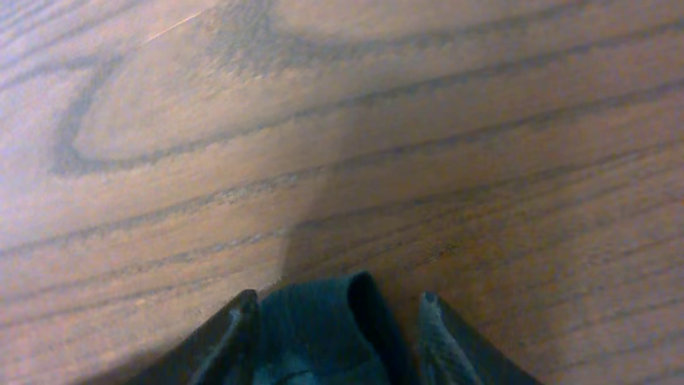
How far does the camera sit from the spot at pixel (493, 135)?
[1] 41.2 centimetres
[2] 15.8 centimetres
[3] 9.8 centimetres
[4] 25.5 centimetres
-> [3] 9.8 centimetres
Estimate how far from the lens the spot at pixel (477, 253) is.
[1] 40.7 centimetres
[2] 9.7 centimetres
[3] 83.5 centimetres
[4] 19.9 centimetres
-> [2] 9.7 centimetres
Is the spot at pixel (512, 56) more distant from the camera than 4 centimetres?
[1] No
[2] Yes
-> [2] Yes
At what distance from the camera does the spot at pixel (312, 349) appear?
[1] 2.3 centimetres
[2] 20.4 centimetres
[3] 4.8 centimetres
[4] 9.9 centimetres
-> [4] 9.9 centimetres
